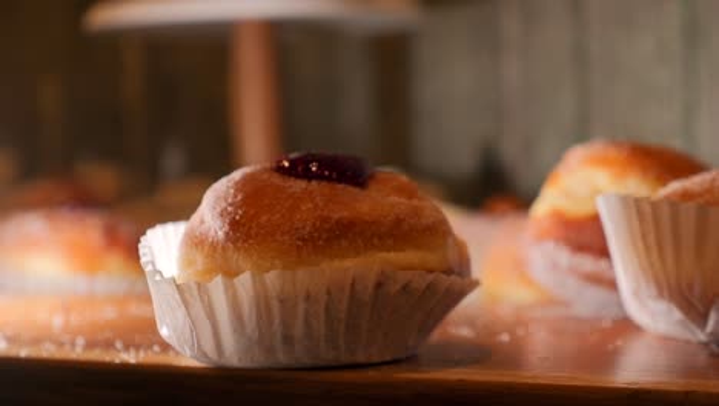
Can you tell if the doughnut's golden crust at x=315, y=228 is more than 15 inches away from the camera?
yes

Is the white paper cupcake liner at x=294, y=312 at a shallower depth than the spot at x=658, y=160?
yes

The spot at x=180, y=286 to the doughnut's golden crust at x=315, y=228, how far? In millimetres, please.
39 millimetres

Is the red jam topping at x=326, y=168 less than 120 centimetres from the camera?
yes

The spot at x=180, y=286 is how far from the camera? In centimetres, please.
49.5 centimetres

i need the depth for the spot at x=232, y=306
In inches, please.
19.3 inches

